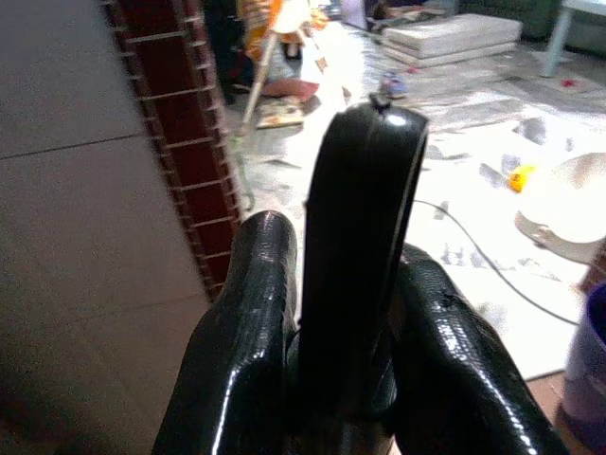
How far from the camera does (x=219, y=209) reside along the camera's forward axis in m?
0.427

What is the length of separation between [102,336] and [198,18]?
0.412m

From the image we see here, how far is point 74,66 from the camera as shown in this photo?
31.2 cm

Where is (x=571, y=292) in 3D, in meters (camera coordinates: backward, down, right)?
(-1.056, 0.176, 0.724)

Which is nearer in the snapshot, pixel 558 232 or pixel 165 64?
pixel 165 64

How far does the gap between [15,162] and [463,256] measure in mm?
1145

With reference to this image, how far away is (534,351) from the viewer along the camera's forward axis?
3.051 feet

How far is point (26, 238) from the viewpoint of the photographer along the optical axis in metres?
0.399

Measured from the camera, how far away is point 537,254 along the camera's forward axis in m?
1.176

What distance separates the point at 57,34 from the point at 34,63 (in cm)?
3.1

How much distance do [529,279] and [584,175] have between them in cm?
43.8

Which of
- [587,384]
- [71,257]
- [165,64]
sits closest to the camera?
[165,64]

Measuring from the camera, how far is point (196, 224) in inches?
16.97

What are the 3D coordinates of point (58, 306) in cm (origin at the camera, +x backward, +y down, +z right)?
(-46.5, 9.5, -29.9)

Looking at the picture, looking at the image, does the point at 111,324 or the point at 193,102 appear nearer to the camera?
the point at 193,102

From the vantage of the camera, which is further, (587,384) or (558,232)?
(558,232)

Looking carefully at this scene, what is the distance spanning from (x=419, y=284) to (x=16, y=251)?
469mm

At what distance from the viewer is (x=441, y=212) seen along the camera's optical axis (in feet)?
4.541

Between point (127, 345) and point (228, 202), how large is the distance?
0.898 feet

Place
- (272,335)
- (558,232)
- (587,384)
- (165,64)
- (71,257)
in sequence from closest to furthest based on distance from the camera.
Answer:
1. (272,335)
2. (165,64)
3. (71,257)
4. (587,384)
5. (558,232)

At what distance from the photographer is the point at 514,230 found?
1.273 meters

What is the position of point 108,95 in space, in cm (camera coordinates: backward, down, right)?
(-33.1, -11.3, -17.0)

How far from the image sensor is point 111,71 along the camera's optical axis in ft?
1.050
